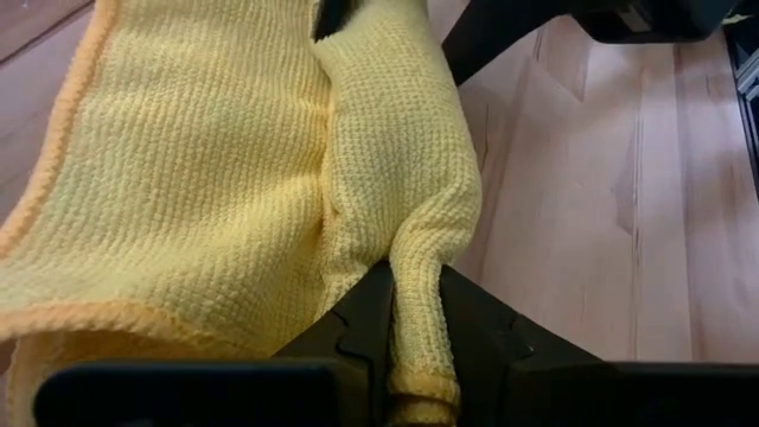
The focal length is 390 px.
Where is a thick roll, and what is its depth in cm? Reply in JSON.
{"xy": [391, 142], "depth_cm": 10.5}
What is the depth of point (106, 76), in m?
0.089
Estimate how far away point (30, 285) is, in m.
0.071
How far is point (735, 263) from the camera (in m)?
0.198
